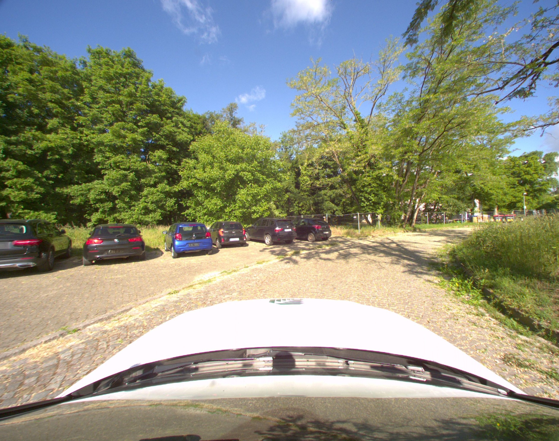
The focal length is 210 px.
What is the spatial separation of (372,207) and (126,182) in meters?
22.0

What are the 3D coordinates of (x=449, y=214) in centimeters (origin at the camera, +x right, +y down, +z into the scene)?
(2185, -58, 2744)

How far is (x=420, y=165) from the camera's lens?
1897cm

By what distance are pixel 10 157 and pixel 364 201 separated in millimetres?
28111

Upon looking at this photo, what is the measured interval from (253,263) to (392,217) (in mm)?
18358

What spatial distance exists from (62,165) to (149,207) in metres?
9.15

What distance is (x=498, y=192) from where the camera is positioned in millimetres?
34535

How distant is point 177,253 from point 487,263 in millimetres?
9962

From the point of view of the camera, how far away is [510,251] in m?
4.98

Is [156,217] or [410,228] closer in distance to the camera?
[156,217]

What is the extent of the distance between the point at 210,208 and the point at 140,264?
463 inches

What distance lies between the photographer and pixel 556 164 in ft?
224

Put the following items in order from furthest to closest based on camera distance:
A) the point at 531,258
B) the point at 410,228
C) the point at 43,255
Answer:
the point at 410,228 > the point at 43,255 > the point at 531,258

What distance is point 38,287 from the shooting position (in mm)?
5045

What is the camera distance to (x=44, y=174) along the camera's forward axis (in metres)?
17.3

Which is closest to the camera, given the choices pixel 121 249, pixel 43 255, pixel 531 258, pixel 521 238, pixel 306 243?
pixel 531 258

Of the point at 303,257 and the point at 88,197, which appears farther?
the point at 88,197

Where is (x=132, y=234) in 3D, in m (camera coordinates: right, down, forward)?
(-5.47, 0.56, 7.58)

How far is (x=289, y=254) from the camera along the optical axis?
31.2 ft

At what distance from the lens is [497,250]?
206 inches

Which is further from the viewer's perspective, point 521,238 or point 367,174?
point 367,174

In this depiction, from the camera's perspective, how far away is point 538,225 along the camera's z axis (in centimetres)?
564

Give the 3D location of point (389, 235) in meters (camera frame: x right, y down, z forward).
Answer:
(9.28, 1.41, 18.24)
